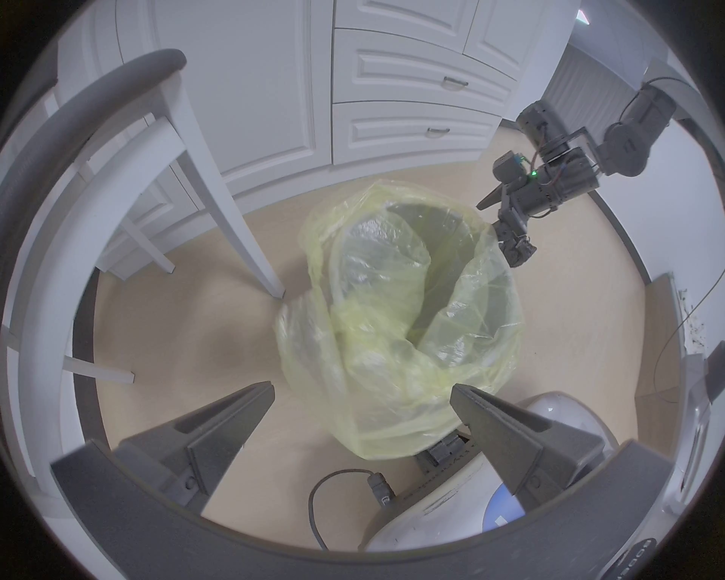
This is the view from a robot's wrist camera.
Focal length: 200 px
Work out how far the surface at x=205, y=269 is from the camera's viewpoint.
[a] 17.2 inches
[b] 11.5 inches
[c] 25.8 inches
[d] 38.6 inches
a
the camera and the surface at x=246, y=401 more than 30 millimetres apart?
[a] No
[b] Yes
b
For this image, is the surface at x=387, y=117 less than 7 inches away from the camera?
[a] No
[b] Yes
a
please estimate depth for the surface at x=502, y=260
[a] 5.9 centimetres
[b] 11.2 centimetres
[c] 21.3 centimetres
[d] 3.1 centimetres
c
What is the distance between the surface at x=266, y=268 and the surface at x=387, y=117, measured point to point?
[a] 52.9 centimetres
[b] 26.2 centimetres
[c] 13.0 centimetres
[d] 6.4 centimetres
a
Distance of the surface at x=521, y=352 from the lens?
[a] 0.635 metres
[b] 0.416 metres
b
